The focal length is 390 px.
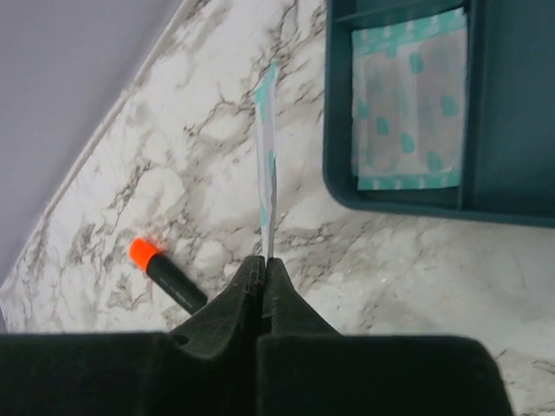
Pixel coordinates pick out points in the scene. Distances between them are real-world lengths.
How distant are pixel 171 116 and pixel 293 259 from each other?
183mm

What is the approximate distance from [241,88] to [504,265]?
22.1 centimetres

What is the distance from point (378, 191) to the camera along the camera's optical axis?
239mm

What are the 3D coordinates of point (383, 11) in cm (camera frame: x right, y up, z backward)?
(5.9, 10.9, -21.7)

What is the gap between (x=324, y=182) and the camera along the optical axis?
0.233 m

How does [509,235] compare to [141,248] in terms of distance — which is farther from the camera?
[141,248]

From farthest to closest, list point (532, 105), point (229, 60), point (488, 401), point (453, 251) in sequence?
point (229, 60), point (453, 251), point (532, 105), point (488, 401)

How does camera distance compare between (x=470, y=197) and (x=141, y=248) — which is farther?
(x=141, y=248)

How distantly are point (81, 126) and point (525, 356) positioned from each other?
0.472 m

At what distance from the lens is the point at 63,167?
0.505 metres

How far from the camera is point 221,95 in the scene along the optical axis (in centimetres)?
32.3

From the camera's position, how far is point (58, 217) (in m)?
0.540

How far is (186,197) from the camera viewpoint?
0.361m

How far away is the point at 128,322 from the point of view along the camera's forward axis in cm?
44.6

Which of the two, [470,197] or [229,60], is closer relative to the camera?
[470,197]

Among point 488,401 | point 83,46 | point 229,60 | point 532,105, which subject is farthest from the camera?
point 83,46

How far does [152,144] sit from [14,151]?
179mm

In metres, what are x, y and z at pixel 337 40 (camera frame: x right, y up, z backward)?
(0.035, 0.098, -0.229)

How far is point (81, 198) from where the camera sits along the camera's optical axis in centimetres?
49.2

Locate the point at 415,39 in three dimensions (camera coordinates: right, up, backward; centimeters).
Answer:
(7.7, 9.4, -21.8)

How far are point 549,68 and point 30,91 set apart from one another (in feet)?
1.364

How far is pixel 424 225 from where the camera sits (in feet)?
0.744

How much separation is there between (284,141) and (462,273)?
0.148 m
